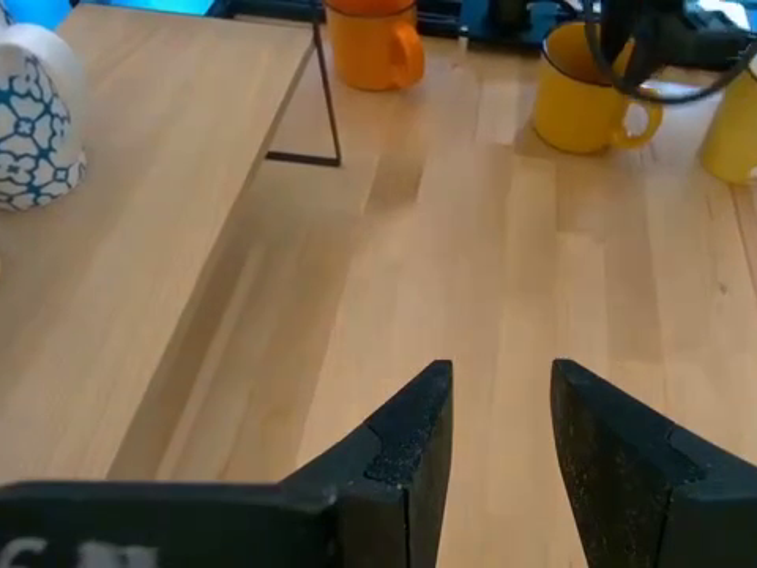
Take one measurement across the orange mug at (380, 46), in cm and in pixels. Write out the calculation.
Physical span ≈ 9.9 cm
Opposite edges: (333, 46), (421, 46)
Apparent span = 421 − 333 = 88 px
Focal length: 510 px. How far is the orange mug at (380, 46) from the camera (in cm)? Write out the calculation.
Distance = focal length × physical span / apparent span = 510 × 9.9 / 88 = 57.4 cm
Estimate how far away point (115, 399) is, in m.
0.24
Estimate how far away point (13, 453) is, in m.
0.22
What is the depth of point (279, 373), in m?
0.40
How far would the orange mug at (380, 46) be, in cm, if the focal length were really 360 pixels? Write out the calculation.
Distance = focal length × physical span / apparent span = 360 × 9.9 / 88 = 40.5 cm
